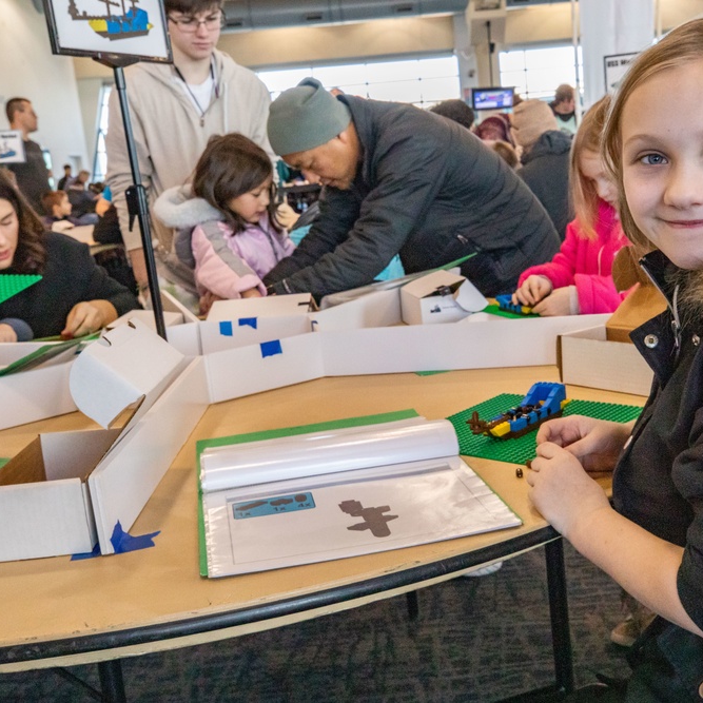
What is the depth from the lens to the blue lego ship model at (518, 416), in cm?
116.8
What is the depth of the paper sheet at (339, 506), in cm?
95.3
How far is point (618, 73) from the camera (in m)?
2.518
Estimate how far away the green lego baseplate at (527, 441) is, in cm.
118.0
